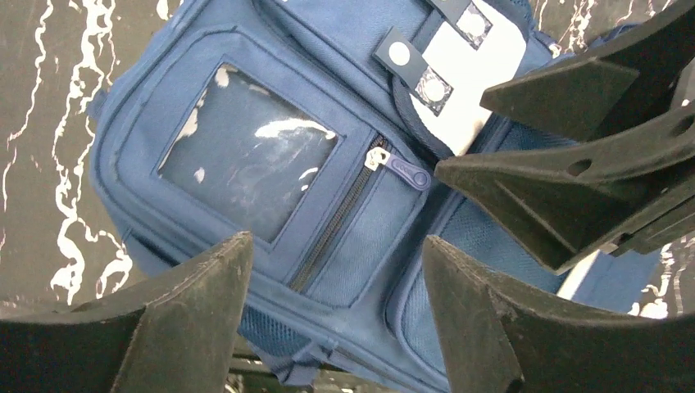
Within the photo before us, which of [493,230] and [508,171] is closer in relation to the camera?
[508,171]

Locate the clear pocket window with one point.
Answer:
(246, 156)

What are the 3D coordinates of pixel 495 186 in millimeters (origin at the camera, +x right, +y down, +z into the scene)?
(76, -7, 173)

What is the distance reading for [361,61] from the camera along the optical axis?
0.217 m

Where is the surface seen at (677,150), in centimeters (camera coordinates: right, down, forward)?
(9.5, -1.4, 9.9)

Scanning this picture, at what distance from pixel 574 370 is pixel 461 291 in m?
0.047

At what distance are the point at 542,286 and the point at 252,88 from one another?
22.3 centimetres

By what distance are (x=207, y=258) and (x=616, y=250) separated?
17.6 cm

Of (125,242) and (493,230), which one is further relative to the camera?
(125,242)

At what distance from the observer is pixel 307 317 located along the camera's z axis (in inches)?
9.08

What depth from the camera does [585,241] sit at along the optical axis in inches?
5.88

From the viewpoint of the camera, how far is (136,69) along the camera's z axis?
0.214 m

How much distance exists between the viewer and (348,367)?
279 mm

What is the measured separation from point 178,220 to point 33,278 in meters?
0.220

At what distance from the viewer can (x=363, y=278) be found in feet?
0.721

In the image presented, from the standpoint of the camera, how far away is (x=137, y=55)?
1.027ft

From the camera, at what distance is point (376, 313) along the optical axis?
0.761ft

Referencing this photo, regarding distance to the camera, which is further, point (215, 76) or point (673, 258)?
point (673, 258)
